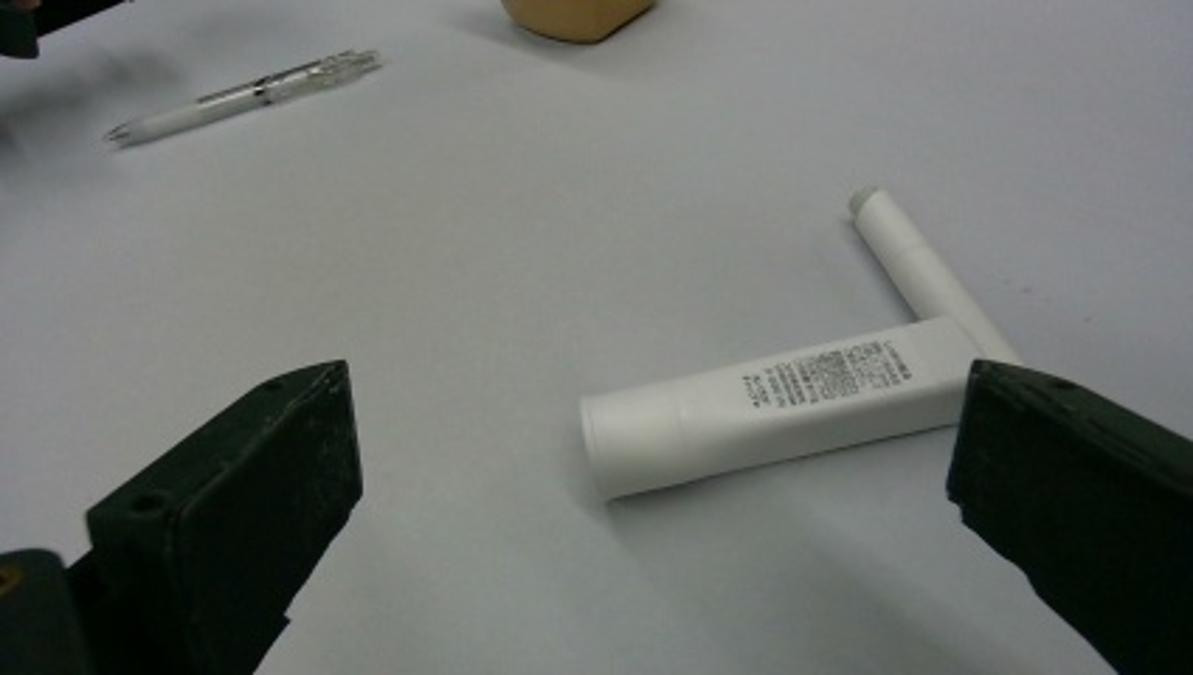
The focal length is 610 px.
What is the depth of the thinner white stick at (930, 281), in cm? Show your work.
Physical span ≈ 1.3 cm
Edge pixels: (907, 300), (947, 269)
Span in pixels = sqrt((947 - 907)^2 + (300 - 269)^2) = 51 px
Distance from the camera = focal length * physical span / span in pixels = 610 * 1.3 / 51 = 15.5 cm
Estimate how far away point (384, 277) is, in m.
0.214
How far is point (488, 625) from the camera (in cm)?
13.4
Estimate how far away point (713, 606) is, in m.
0.128
